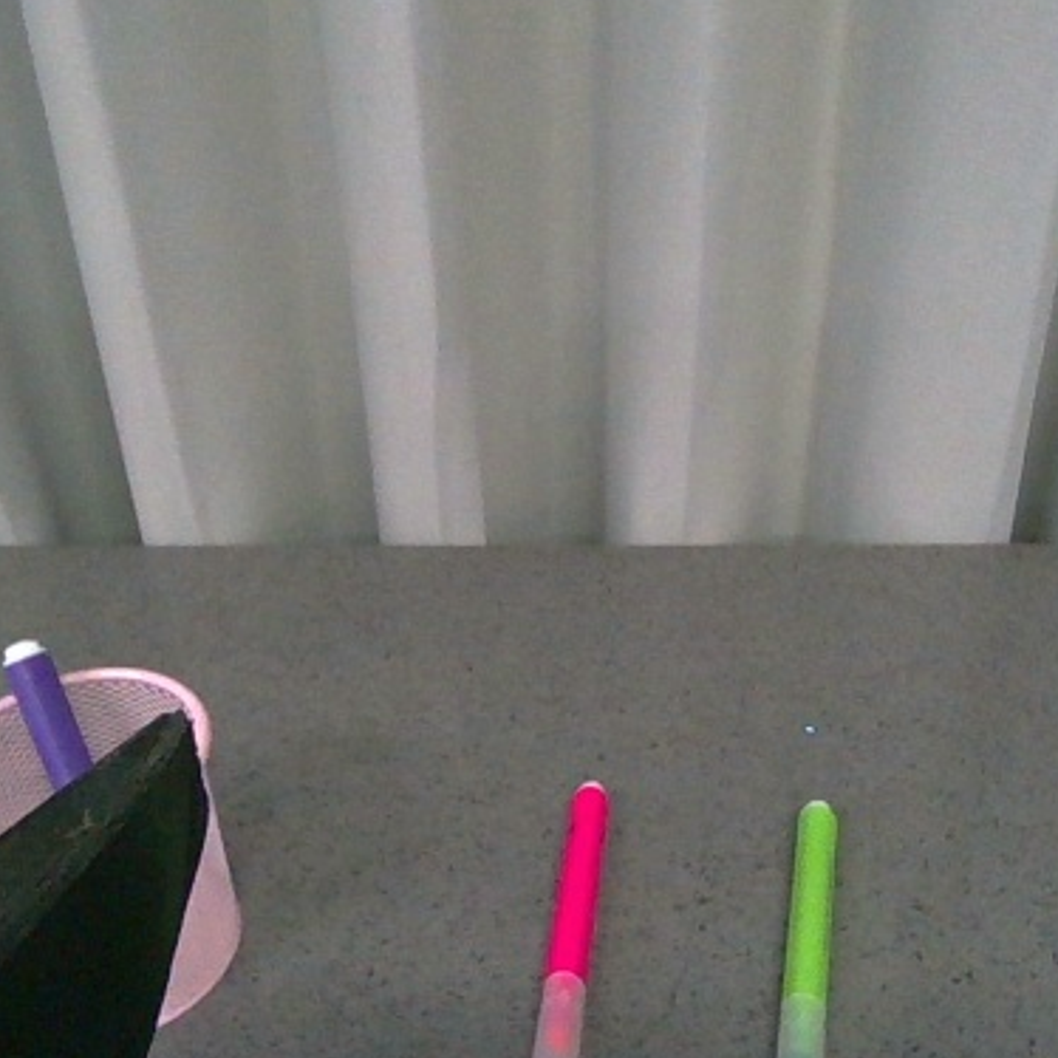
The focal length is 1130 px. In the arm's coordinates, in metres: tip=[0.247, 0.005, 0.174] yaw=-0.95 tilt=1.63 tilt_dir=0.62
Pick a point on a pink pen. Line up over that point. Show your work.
Pink pen: at (570, 932)
Where the gripper would land: below the image
Offset right in the image ≈ -0.011 m
Offset up in the image ≈ 0.219 m
Image right, in the arm's axes = (cos(yaw), sin(yaw)) = (cos(-0.95), sin(-0.95)) = (0.582, -0.813)
Image up, in the arm's axes = (-sin(yaw), cos(yaw)) = (0.813, 0.582)
Move = offset right · image right + offset up · image up = -0.011 · (0.582, -0.813) + 0.219 · (0.813, 0.582) = (0.172, 0.136) m
Goal = tip + move = (0.247, 0.005) + (0.172, 0.136) = (0.419, 0.141) m
Distance to move = √(0.172² + 0.136²) = 0.219 m
Lined up to begin with (within 0.02 m)? 0.219 ≥ 0.02, so no
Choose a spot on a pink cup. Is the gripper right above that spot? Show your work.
Pink cup: at (205, 934)
Where the gripper would land: below the image
Offset right in the image ≈ -0.139 m
Offset up in the image ≈ 0.205 m
Image right, in the arm's axes = (cos(yaw), sin(yaw)) = (cos(-0.95), sin(-0.95)) = (0.582, -0.813)
Image up, in the arm's axes = (-sin(yaw), cos(yaw)) = (0.813, 0.582)
Move = offset right · image right + offset up · image up = -0.139 · (0.582, -0.813) + 0.205 · (0.813, 0.582) = (0.086, 0.232) m
Goal = tip + move = (0.247, 0.005) + (0.086, 0.232) = (0.333, 0.237) m
Distance to move = √(0.086² + 0.232²) = 0.247 m
Lined up (within 0.02 m)? 0.247 ≥ 0.02, so no
